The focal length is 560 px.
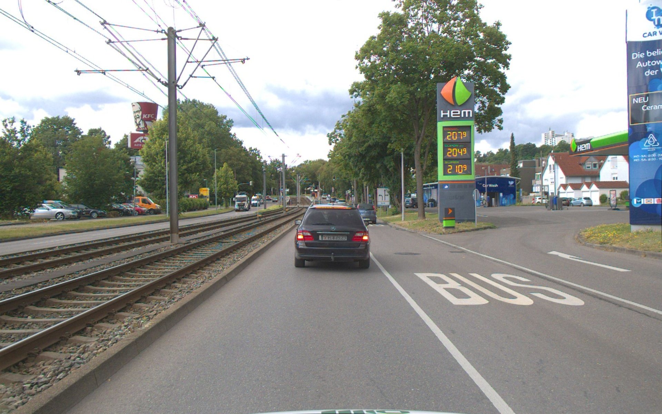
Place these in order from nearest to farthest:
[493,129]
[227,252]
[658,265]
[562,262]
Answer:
[658,265], [562,262], [227,252], [493,129]

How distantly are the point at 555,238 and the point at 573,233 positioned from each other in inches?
81.9

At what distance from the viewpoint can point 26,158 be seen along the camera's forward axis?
42.7 metres

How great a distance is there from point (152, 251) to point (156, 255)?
2.21 ft

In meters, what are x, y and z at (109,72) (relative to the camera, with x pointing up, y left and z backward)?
(4.38, 7.98, -19.58)

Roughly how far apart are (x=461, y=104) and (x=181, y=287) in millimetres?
24763

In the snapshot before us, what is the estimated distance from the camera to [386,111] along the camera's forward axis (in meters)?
33.9

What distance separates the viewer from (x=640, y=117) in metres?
18.9

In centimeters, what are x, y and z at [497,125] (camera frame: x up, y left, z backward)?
(503, -1083, -3759)

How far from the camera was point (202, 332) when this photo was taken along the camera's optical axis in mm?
6540

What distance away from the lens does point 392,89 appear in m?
33.4

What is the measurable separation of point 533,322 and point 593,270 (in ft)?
20.4

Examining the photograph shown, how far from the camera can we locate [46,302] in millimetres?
8339

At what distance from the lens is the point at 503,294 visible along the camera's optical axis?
373 inches

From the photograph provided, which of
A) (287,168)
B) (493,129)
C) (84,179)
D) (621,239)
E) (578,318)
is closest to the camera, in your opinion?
(578,318)

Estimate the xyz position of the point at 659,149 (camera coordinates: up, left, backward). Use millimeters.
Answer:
(1729, -10753, -18558)

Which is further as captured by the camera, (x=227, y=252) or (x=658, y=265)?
(x=227, y=252)

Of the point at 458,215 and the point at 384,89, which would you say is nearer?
the point at 458,215

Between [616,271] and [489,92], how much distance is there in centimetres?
2513

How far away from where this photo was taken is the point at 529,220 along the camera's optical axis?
3196 cm

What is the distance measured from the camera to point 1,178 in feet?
135

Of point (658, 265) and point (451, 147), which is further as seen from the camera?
point (451, 147)

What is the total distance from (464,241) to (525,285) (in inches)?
463
